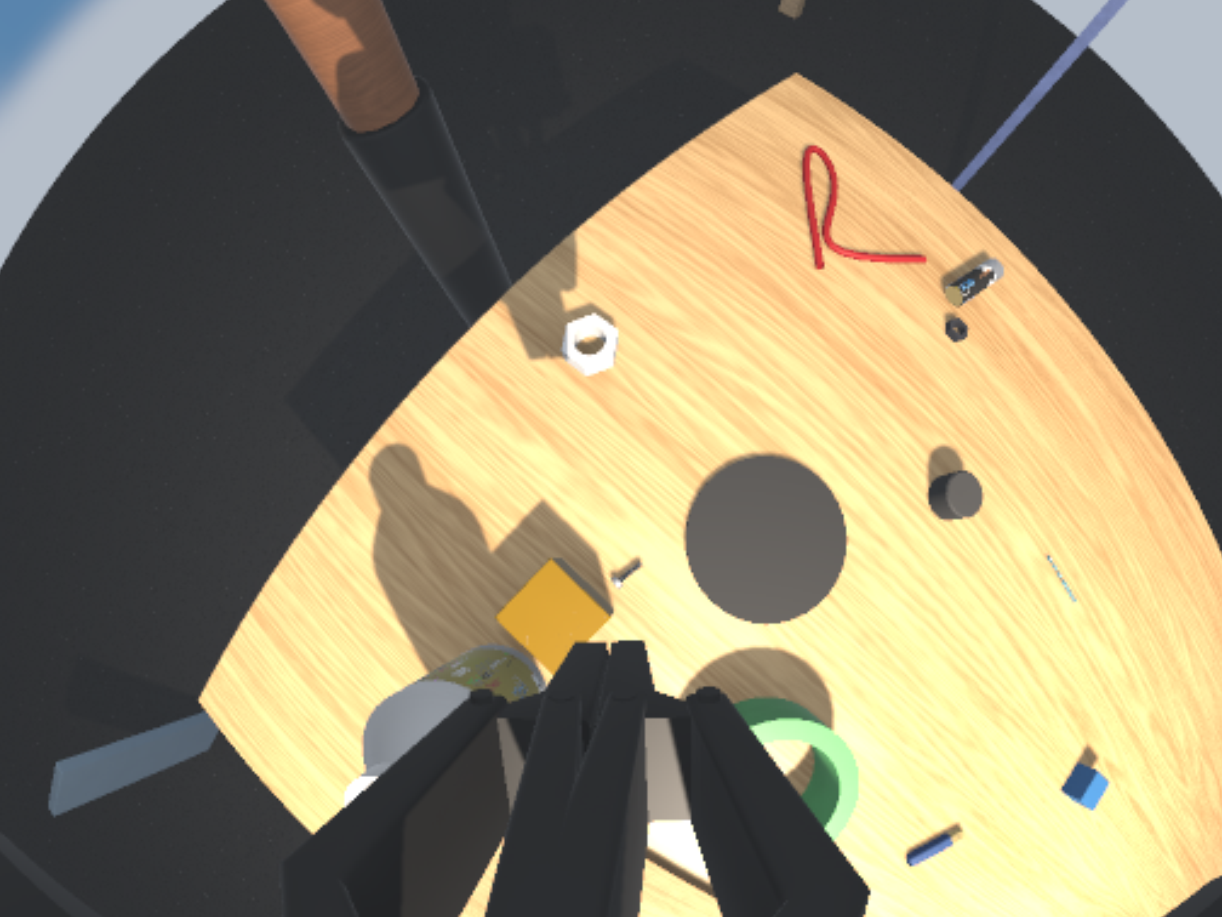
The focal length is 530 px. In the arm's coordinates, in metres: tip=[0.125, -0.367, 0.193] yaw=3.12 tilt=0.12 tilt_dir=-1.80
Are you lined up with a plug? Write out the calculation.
Plug: at (934, 847)
Going straight down, the gripper lands at: (622, 611)
Offset right in the picture ≈ 0.223 m
Offset up in the picture ≈ -0.196 m
Picture right, in the arm's axes = (cos(yaw), sin(yaw)) = (cos(3.12), sin(3.12)) = (-1.000, 0.022)
Picture up, in the arm's axes = (-sin(yaw), cos(yaw)) = (-0.022, -1.000)
Move = offset right × picture right + offset up × picture up = 0.223 × (-1.000, 0.022) + (-0.196) × (-0.022, -1.000) = (-0.219, 0.201) m
Target = tip + move = (0.125, -0.367) + (-0.219, 0.201) = (-0.094, -0.166) m
Distance to move = √((-0.219)² + 0.201²) = 0.297 m
Lined up (within 0.02 m)? 0.297 ≥ 0.02, so no
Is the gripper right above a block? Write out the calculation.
Block: at (554, 612)
Going straight down, the gripper lands at: (622, 611)
Offset right in the picture ≈ -0.035 m
Offset up in the picture ≈ 0.004 m
Picture right, in the arm's axes = (cos(yaw), sin(yaw)) = (cos(3.12), sin(3.12)) = (-1.000, 0.022)
Picture up, in the arm's axes = (-sin(yaw), cos(yaw)) = (-0.022, -1.000)
Move = offset right × picture right + offset up × picture up = -0.035 × (-1.000, 0.022) + 0.004 × (-0.022, -1.000) = (0.035, -0.005) m
Target = tip + move = (0.125, -0.367) + (0.035, -0.005) = (0.160, -0.372) m
Distance to move = √(0.035² + (-0.005)²) = 0.035 m
Lined up (within 0.02 m)? 0.035 ≥ 0.02, so no
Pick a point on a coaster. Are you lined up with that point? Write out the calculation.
Coaster: at (764, 539)
Going straight down, the gripper lands at: (622, 611)
Offset right in the picture ≈ 0.088 m
Offset up in the picture ≈ 0.040 m
Picture right, in the arm's axes = (cos(yaw), sin(yaw)) = (cos(3.12), sin(3.12)) = (-1.000, 0.022)
Picture up, in the arm's axes = (-sin(yaw), cos(yaw)) = (-0.022, -1.000)
Move = offset right × picture right + offset up × picture up = 0.088 × (-1.000, 0.022) + 0.040 × (-0.022, -1.000) = (-0.089, -0.038) m
Target = tip + move = (0.125, -0.367) + (-0.089, -0.038) = (0.036, -0.405) m
Distance to move = √((-0.089)² + (-0.038)²) = 0.097 m
Lined up (within 0.02 m)? 0.097 ≥ 0.02, so no
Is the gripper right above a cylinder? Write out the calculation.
Cylinder: at (956, 496)
Going straight down, the gripper lands at: (622, 611)
Offset right in the picture ≈ 0.216 m
Offset up in the picture ≈ 0.064 m
Picture right, in the arm's axes = (cos(yaw), sin(yaw)) = (cos(3.12), sin(3.12)) = (-1.000, 0.022)
Picture up, in the arm's axes = (-sin(yaw), cos(yaw)) = (-0.022, -1.000)
Move = offset right × picture right + offset up × picture up = 0.216 × (-1.000, 0.022) + 0.064 × (-0.022, -1.000) = (-0.217, -0.059) m
Target = tip + move = (0.125, -0.367) + (-0.217, -0.059) = (-0.092, -0.426) m
Distance to move = √((-0.217)² + (-0.059)²) = 0.225 m
Lined up (within 0.02 m)? 0.225 ≥ 0.02, so no
